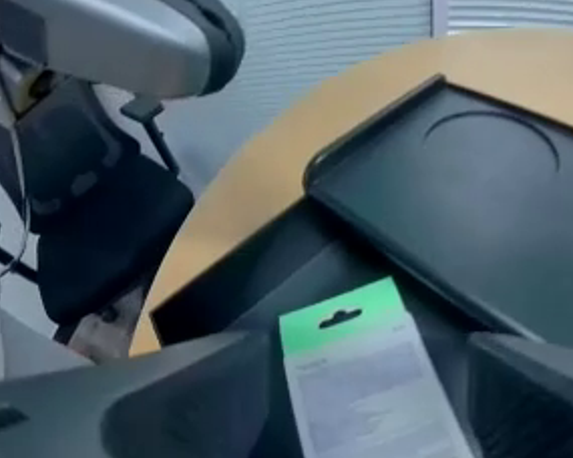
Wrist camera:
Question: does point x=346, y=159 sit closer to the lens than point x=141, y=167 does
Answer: yes

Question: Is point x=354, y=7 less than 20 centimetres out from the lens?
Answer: no

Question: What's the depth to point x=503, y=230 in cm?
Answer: 12.6

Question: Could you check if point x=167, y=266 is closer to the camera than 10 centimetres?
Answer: no

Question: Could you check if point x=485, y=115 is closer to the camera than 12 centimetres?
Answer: no

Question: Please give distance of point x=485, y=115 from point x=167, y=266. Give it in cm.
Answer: 28.5

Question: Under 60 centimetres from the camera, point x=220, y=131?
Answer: no

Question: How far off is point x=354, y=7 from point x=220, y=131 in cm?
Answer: 70.0

